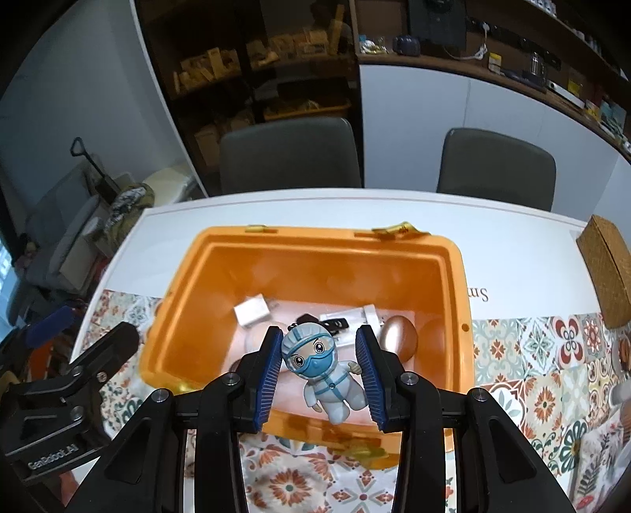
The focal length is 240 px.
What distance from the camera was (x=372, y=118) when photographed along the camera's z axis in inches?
28.75

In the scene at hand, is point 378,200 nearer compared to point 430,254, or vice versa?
point 430,254

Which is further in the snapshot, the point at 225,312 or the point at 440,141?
the point at 440,141

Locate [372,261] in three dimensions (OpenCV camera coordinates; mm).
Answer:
(55, -11, 249)

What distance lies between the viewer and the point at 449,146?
0.43 metres

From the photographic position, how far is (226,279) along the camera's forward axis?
315mm

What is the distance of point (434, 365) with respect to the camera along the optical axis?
0.20 m

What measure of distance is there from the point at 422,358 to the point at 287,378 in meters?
0.17

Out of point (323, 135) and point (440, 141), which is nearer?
point (323, 135)

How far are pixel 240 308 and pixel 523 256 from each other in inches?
20.74

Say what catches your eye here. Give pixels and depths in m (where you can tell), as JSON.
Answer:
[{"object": "orange plastic box", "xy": [457, 283], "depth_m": 0.192}, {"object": "small blue-and-white figurine", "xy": [322, 371], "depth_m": 0.099}, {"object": "white charger", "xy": [252, 309], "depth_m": 0.332}, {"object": "woven box", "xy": [609, 268]}]

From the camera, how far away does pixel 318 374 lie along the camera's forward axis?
0.10 m

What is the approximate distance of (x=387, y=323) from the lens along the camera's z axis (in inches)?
11.30

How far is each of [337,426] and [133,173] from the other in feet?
7.09

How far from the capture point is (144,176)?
1.45 m

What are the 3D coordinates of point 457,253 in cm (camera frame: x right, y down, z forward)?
(13.5, -1.8, 21.0)

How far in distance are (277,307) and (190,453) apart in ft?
0.88

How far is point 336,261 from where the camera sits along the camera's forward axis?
26.0 centimetres
